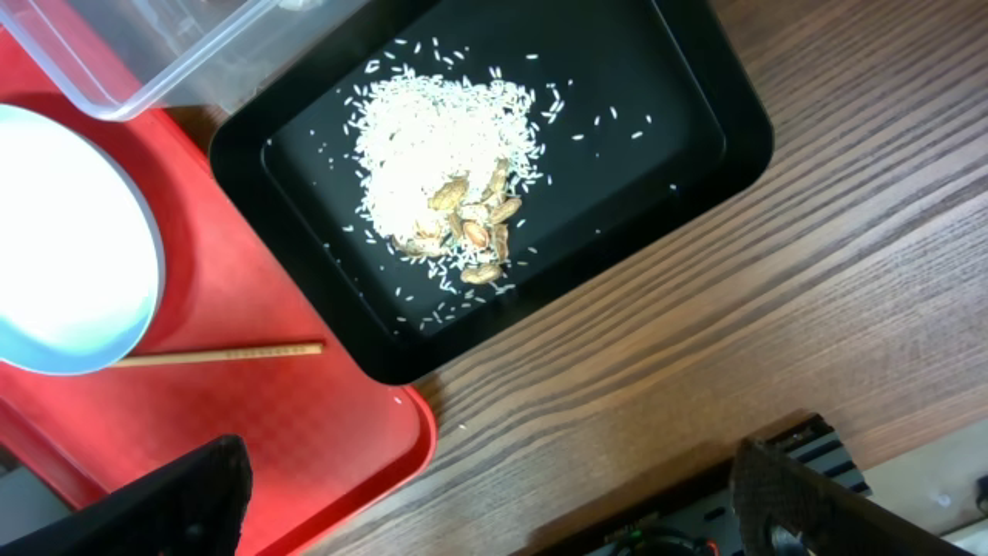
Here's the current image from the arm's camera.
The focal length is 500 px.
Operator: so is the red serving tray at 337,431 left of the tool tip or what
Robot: yes
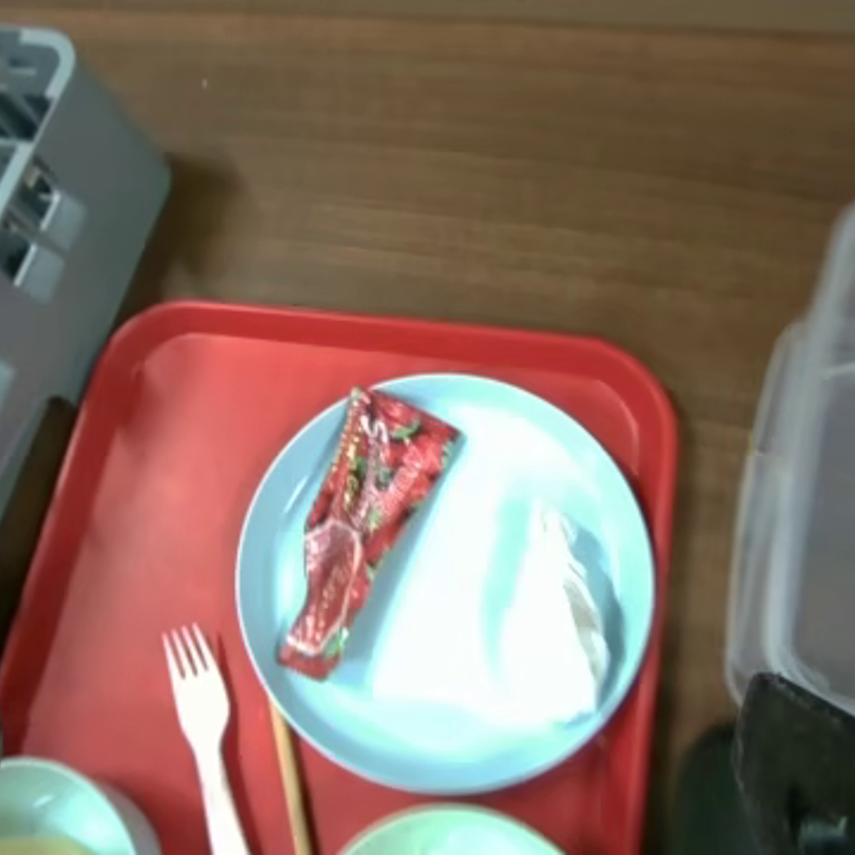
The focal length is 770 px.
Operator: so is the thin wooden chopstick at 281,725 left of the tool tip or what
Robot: yes
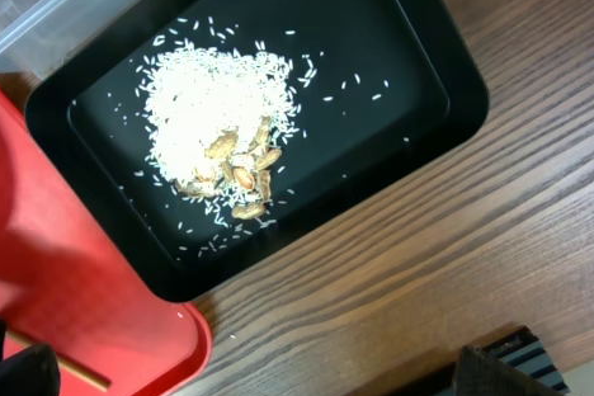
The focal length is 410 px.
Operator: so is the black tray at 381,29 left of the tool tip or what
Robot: no
